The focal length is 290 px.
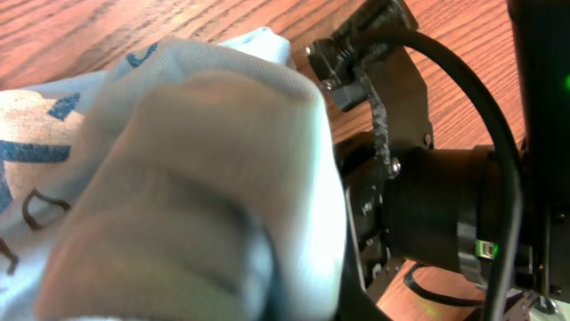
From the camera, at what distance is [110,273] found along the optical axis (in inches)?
2.67

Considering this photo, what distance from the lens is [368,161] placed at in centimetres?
13.0

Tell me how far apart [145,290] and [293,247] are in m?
0.034

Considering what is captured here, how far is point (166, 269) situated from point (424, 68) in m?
0.268

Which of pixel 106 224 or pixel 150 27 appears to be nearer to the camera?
pixel 106 224

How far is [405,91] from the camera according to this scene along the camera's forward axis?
0.140 meters

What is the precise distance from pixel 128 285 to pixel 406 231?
10.8 cm

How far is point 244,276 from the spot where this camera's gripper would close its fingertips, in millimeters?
28

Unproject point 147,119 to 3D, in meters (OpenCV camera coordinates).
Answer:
(-0.045, -0.014, 0.093)

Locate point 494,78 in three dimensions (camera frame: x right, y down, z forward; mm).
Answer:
(217, -86, 298)

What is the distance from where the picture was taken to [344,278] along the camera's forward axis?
72mm

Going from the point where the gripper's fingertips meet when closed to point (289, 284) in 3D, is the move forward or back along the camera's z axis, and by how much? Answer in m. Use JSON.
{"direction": "back", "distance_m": 0.028}

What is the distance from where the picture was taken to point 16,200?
0.149m

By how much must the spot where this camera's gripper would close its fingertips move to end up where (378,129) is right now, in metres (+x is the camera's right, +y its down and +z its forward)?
(0.042, -0.048, 0.033)

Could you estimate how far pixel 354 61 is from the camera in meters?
0.125

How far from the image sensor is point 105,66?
16.9 centimetres

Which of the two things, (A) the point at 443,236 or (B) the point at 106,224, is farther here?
(A) the point at 443,236

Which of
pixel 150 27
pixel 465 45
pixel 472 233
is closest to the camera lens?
pixel 472 233

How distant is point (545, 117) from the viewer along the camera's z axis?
7.9 centimetres

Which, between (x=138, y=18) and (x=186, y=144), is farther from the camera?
(x=138, y=18)

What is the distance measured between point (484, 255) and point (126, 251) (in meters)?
0.122

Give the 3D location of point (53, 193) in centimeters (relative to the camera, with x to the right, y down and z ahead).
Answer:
(-12.0, 1.6, 14.8)

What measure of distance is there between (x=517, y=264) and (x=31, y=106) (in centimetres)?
23.3

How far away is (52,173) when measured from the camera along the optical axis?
14.9cm

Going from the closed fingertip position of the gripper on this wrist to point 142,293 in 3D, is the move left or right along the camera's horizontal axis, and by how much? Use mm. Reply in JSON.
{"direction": "left", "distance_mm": 31}

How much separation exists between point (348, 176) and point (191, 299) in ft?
0.247

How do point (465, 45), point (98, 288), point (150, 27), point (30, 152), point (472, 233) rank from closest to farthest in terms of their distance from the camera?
1. point (98, 288)
2. point (472, 233)
3. point (30, 152)
4. point (150, 27)
5. point (465, 45)
